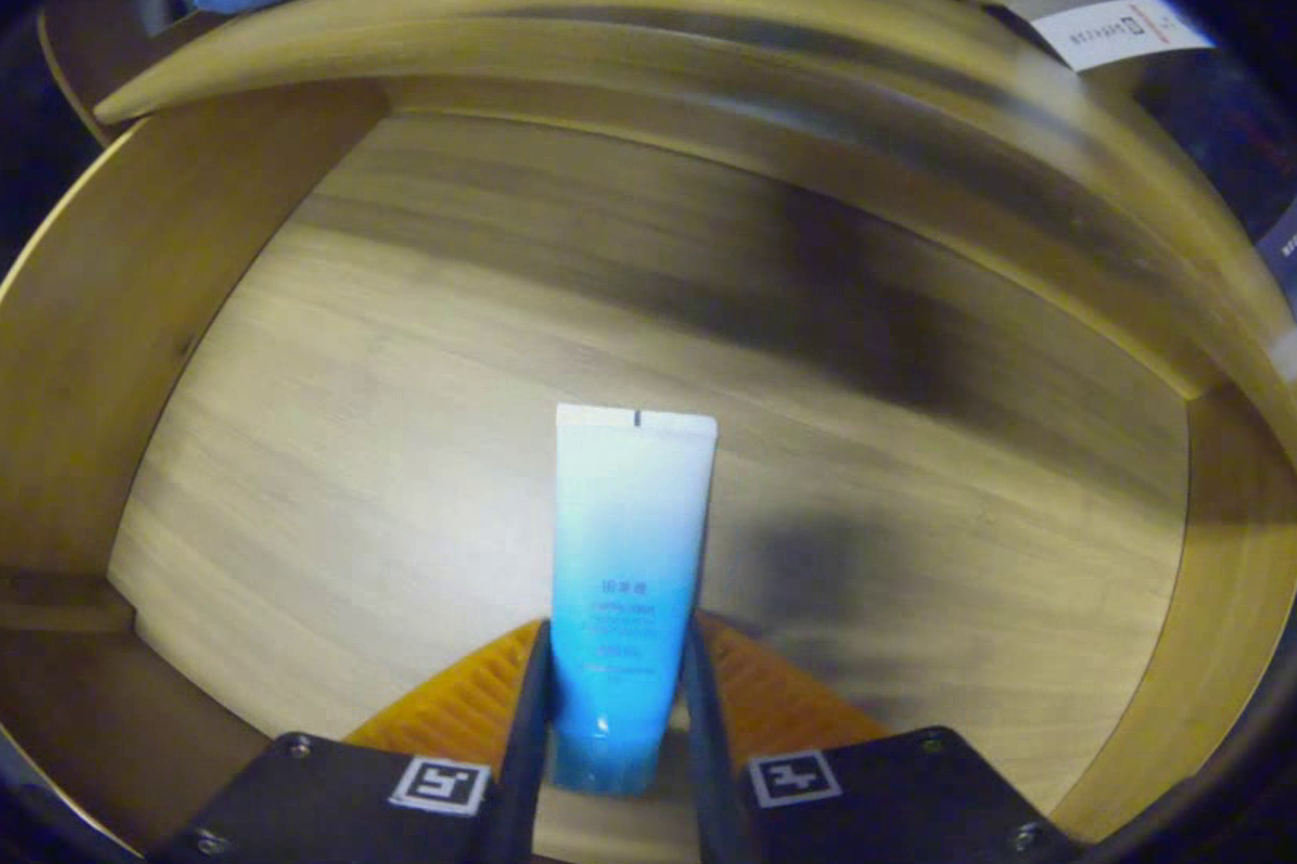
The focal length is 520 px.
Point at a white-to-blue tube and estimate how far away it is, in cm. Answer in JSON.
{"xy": [632, 450], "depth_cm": 12.0}
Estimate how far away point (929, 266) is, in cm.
17.6
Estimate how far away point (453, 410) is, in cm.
16.5
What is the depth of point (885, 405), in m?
0.161
